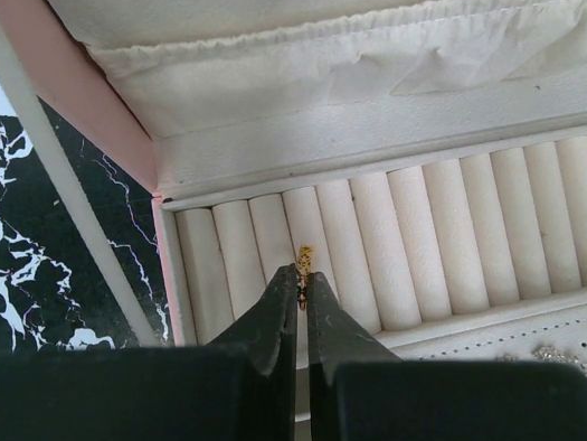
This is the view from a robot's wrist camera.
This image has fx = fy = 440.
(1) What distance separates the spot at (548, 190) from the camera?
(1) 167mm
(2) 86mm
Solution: 1
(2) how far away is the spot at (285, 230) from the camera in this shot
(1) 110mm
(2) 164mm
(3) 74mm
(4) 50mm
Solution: 2
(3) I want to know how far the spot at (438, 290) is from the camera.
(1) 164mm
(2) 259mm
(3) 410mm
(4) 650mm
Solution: 1
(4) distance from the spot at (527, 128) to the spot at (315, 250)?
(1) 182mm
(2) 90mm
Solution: 2
